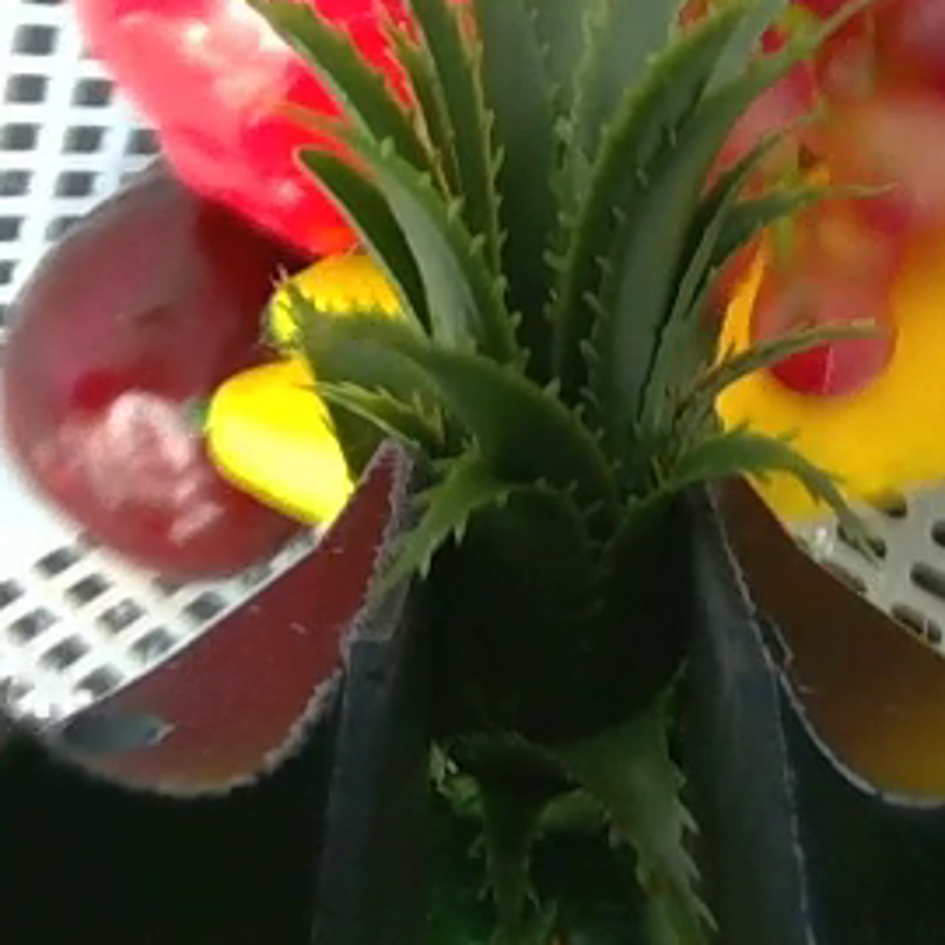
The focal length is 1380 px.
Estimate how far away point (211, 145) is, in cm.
20.9
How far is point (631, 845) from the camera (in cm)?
11.9
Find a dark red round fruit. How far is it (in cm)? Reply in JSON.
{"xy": [141, 309], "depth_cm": 25.4}
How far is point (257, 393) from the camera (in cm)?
22.8
